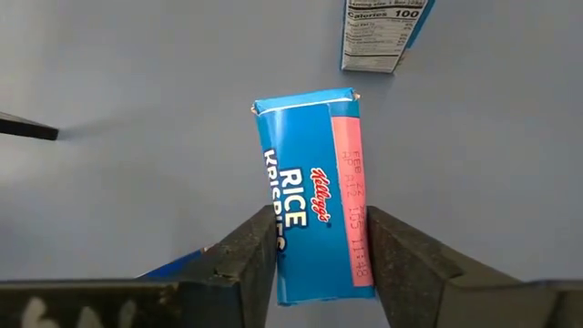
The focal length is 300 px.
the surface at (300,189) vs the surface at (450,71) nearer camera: the surface at (300,189)
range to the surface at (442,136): 21.0 centimetres
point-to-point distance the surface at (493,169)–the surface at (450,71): 7.5 centimetres
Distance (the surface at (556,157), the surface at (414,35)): 13.3 centimetres
